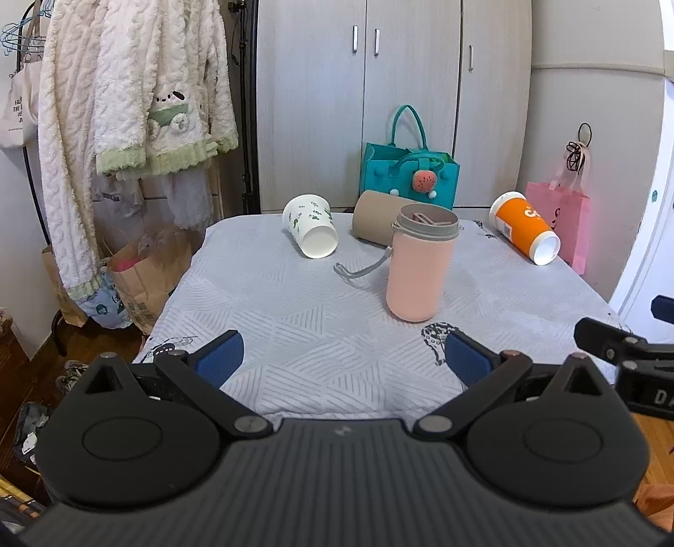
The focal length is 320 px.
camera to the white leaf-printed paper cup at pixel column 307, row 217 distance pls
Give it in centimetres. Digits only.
42.7
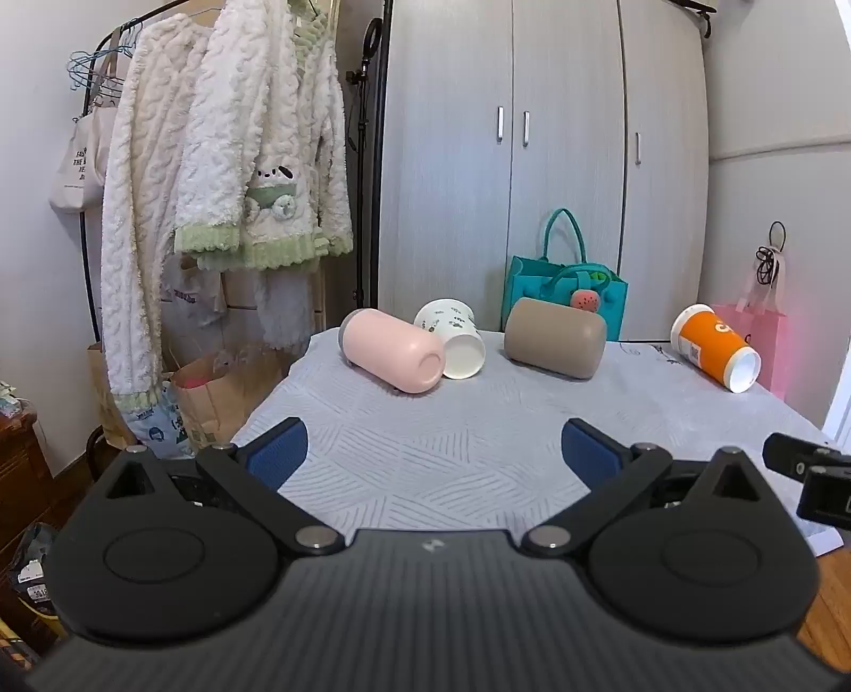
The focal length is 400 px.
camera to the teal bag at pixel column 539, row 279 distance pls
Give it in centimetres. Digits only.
88.3
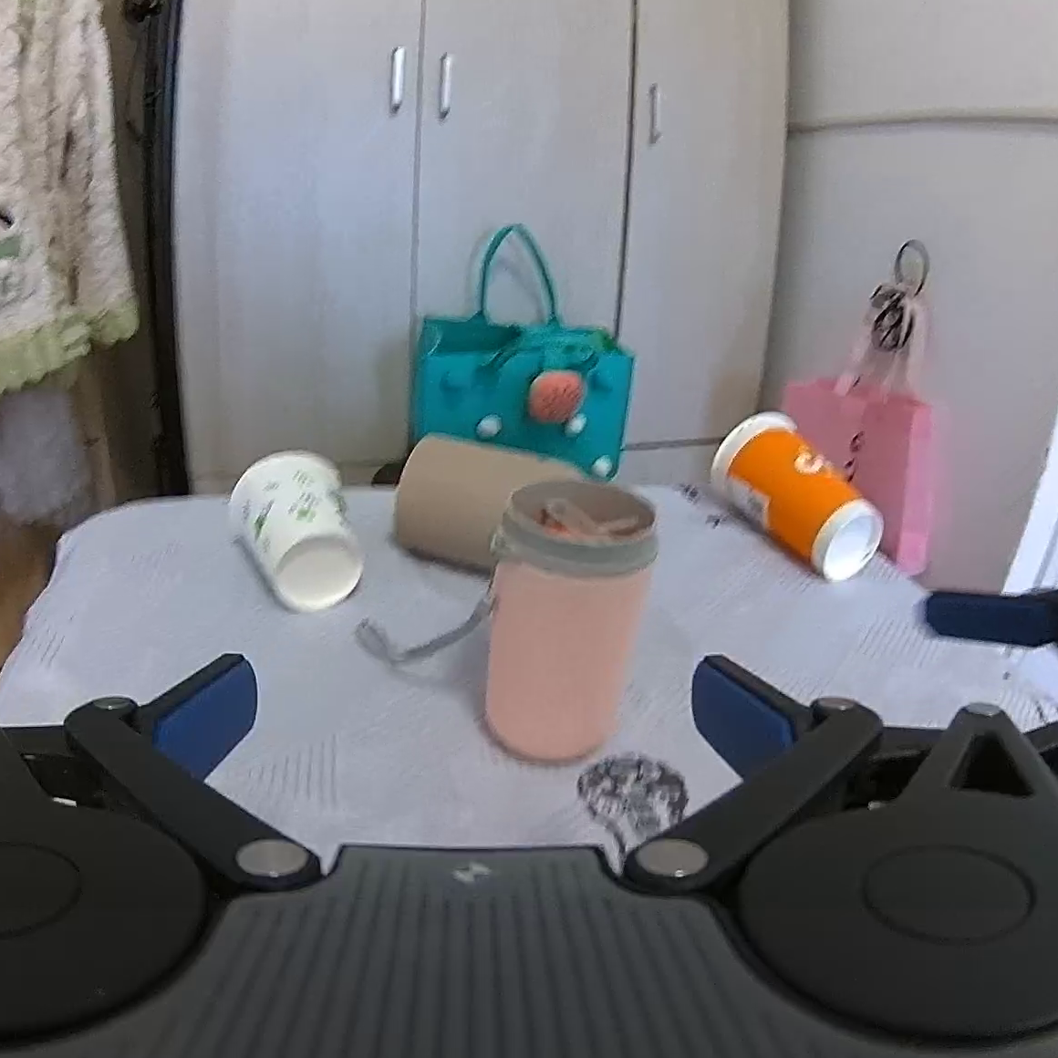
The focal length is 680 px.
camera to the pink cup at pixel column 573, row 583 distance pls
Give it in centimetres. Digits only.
24.4
